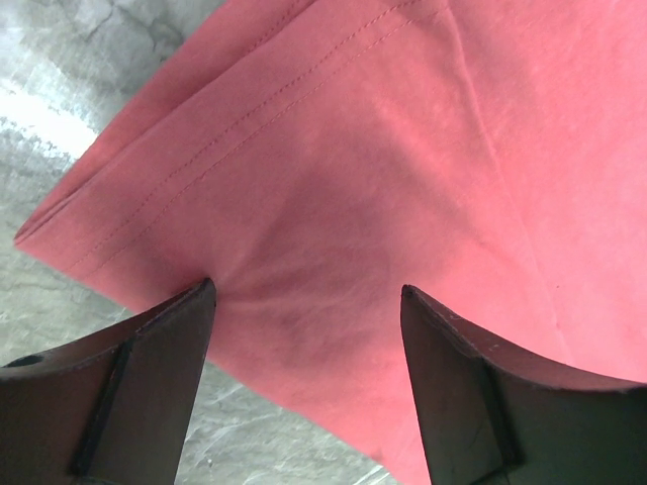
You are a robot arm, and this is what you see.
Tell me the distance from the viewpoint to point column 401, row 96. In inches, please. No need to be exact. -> ~5 in
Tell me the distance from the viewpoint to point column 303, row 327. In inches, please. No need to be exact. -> ~7 in
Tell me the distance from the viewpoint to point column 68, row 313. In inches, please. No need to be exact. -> ~6 in
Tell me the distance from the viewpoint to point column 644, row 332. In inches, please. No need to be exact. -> ~10 in
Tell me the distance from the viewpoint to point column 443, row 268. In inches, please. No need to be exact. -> ~7 in
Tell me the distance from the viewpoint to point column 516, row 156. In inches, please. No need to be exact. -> ~6 in
